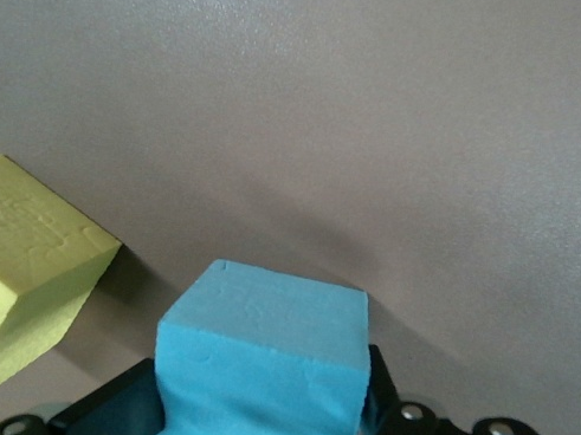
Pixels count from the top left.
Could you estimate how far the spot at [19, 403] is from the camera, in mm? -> 218 mm.
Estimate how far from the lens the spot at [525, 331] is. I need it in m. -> 0.174 m.
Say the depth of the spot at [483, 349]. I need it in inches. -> 7.0 in.
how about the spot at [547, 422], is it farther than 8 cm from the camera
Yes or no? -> Yes.
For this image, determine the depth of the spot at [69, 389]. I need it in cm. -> 21.1 cm.
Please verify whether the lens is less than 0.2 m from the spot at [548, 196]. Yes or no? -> Yes.
